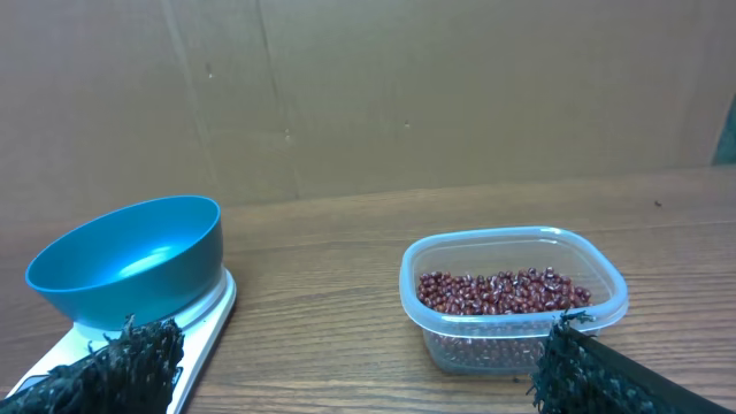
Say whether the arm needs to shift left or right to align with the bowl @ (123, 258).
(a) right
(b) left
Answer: (b) left
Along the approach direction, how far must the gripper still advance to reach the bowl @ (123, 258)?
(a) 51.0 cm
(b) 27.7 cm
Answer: (b) 27.7 cm
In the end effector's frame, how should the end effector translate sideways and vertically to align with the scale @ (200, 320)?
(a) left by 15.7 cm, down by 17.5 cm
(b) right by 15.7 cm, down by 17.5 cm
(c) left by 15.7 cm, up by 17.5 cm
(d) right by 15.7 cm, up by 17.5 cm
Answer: (a) left by 15.7 cm, down by 17.5 cm
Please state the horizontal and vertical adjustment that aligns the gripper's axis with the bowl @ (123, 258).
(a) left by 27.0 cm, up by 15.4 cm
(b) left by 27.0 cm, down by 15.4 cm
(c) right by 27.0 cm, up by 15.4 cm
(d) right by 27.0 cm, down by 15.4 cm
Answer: (b) left by 27.0 cm, down by 15.4 cm
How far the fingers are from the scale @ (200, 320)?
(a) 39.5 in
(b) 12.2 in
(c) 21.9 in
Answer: (b) 12.2 in
